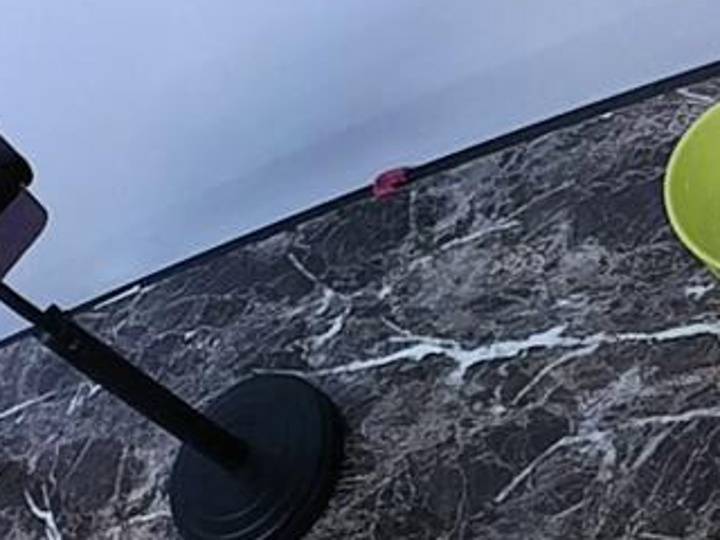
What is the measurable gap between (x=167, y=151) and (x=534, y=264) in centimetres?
28.1

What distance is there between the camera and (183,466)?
425 mm

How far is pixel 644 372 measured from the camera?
31.7 cm

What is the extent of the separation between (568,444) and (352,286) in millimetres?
182

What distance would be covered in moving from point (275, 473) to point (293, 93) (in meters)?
0.240

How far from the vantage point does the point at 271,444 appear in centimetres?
39.4

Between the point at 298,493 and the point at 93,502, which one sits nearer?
the point at 298,493

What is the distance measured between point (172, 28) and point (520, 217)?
242 mm

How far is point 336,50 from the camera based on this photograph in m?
0.458

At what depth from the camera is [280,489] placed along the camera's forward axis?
373mm

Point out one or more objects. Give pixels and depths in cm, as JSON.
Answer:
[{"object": "phone stand", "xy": [257, 471], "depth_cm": 38.7}]

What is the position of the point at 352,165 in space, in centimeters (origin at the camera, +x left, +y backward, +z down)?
(0.6, -52.7, -7.2)

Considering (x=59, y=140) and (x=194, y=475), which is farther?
(x=59, y=140)

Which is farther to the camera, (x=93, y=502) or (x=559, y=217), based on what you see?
(x=93, y=502)

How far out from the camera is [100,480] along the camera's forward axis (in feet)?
1.603

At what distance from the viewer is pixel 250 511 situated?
1.226ft

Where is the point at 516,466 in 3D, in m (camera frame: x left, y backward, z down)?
(-0.068, -0.326, 0.086)

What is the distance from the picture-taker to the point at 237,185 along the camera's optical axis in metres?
0.554
